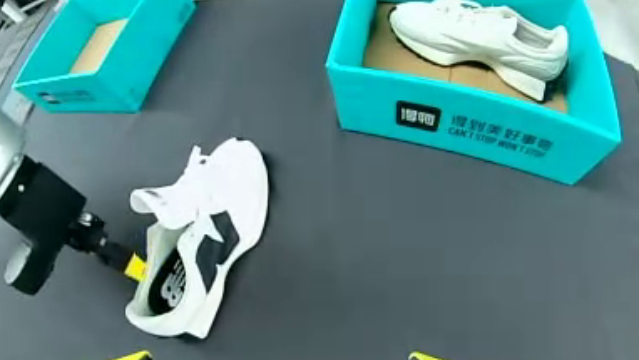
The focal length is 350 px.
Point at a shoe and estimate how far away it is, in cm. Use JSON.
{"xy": [209, 213], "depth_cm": 44.5}
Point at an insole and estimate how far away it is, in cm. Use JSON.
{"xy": [168, 283], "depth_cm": 45.5}
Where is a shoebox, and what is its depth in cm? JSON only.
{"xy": [392, 94], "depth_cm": 37.7}
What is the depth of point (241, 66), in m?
0.579
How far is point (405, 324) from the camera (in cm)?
40.9
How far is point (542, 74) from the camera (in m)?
0.372
